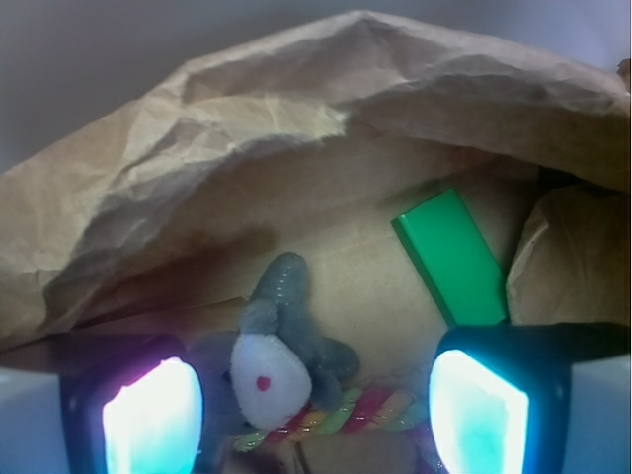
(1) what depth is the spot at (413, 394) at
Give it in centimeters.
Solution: 14.0 cm
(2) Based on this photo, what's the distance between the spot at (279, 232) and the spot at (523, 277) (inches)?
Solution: 4.2 in
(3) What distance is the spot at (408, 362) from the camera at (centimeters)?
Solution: 14.6 cm
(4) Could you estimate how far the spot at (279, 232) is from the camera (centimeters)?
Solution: 14.8 cm
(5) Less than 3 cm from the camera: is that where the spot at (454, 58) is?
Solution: no
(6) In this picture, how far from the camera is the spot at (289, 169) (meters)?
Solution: 0.126 m
